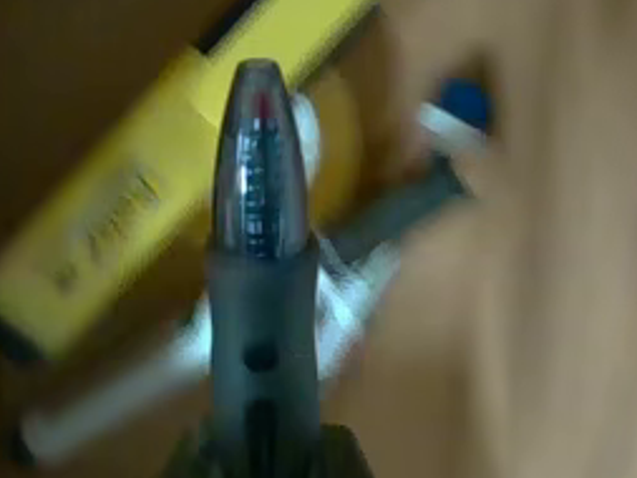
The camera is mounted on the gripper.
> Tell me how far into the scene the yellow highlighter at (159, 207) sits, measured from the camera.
18.4 cm
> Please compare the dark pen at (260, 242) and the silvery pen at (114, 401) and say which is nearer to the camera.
The dark pen
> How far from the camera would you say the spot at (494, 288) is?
23.4 cm
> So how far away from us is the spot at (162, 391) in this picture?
22.6 cm
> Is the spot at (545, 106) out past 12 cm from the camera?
Yes
